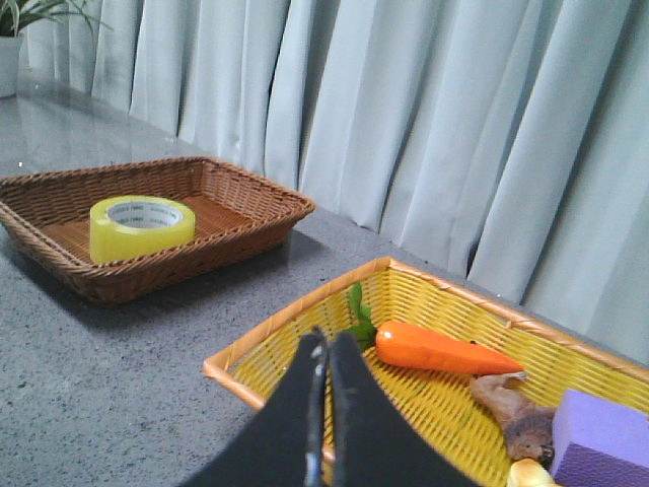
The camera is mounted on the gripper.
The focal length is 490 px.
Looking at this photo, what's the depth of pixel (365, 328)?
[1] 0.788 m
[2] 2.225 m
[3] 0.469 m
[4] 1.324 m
[3] 0.469 m
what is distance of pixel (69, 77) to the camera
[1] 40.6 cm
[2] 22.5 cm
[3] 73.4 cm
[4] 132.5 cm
[4] 132.5 cm
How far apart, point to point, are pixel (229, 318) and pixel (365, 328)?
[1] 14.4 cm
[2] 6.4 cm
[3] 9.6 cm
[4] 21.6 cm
[1] 14.4 cm
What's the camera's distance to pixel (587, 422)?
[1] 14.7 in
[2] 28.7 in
[1] 14.7 in
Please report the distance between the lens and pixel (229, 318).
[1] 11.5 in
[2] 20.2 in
[2] 20.2 in
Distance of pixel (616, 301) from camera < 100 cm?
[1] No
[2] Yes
[2] Yes
